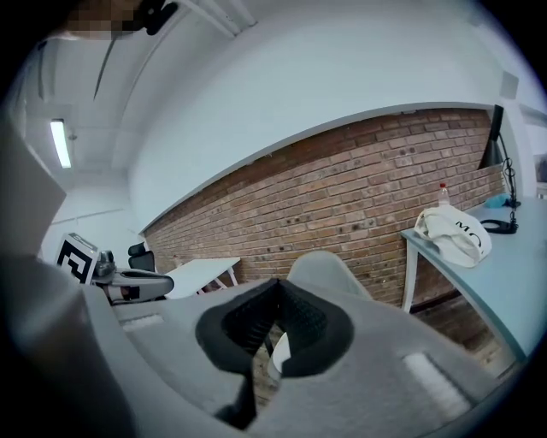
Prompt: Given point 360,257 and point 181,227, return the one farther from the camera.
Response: point 181,227

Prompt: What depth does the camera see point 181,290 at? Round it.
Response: about 27 inches

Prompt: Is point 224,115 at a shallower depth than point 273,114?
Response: no

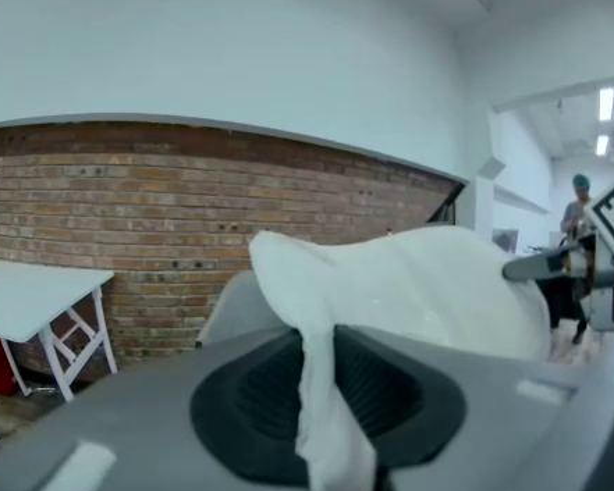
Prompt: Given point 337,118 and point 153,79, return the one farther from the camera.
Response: point 337,118

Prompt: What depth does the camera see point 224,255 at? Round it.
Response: about 39 inches

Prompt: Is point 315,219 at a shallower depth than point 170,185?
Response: no

